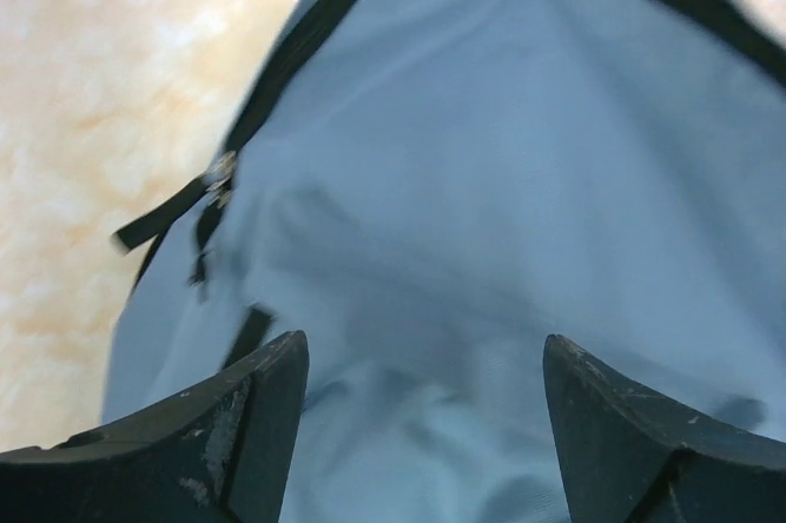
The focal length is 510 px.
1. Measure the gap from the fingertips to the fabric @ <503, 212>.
Around 10.2 cm
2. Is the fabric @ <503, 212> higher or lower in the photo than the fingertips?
Higher
